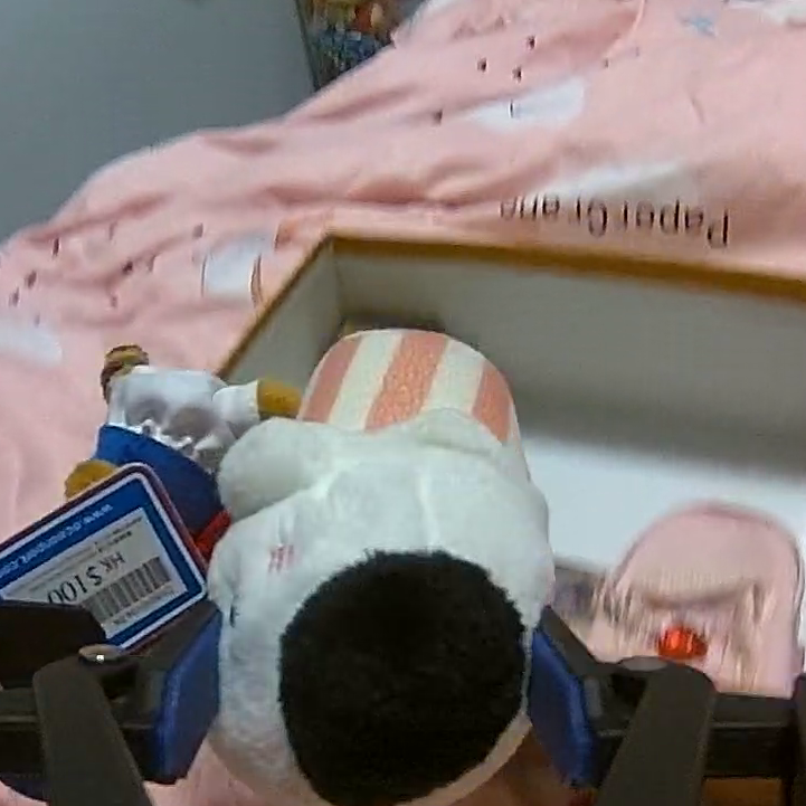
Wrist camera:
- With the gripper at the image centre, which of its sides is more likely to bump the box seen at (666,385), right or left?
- right
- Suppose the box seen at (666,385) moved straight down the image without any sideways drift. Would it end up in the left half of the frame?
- no
